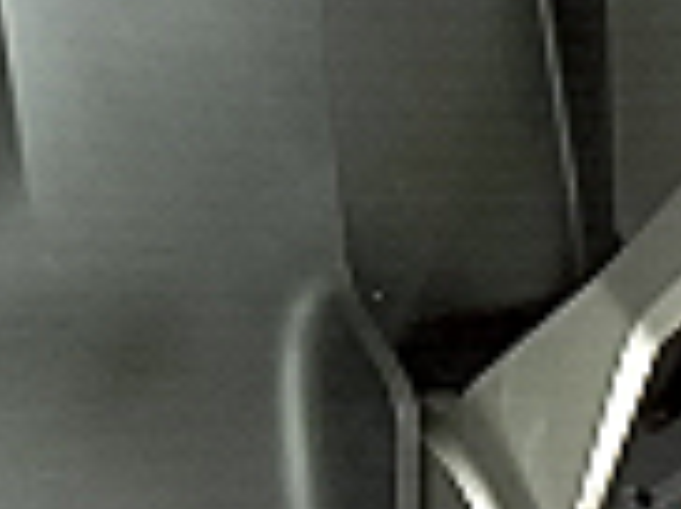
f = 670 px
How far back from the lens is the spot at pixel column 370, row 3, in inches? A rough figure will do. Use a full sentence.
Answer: The spot at pixel column 370, row 3 appears at a camera distance of 15 in.
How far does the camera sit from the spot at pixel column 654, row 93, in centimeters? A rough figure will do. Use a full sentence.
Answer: The spot at pixel column 654, row 93 lies at roughly 43 cm from the camera.
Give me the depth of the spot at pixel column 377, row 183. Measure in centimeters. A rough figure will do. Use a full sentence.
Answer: In camera coordinates, the spot at pixel column 377, row 183 has a depth of 37 cm.
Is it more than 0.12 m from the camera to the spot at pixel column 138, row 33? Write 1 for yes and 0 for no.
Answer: 1
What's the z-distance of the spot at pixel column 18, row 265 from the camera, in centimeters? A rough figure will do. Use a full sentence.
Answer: Relative to the camera, the spot at pixel column 18, row 265 sits at a depth of 25 cm.
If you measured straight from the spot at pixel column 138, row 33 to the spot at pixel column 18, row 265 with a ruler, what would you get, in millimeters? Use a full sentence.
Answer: The straight-line distance between the spot at pixel column 138, row 33 and the spot at pixel column 18, row 265 is 98 mm.
